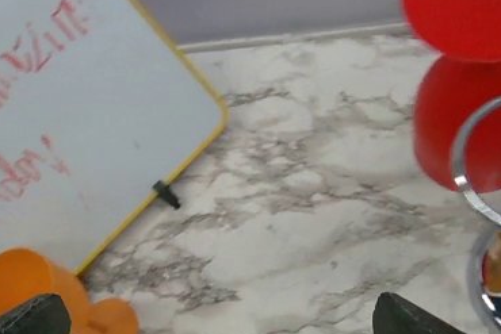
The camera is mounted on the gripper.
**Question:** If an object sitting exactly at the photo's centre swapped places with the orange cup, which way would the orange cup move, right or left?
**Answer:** right

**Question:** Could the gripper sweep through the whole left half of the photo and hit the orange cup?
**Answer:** yes

